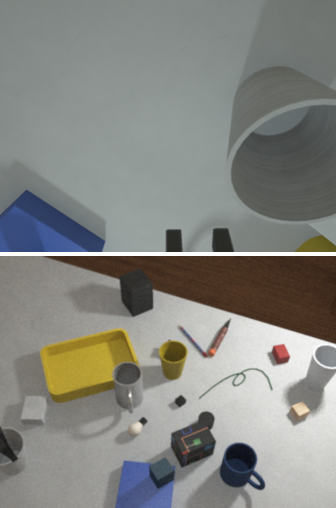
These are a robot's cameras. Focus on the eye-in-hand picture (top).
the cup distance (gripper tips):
12.7 cm
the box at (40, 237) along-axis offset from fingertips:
12.9 cm
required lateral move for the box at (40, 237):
left
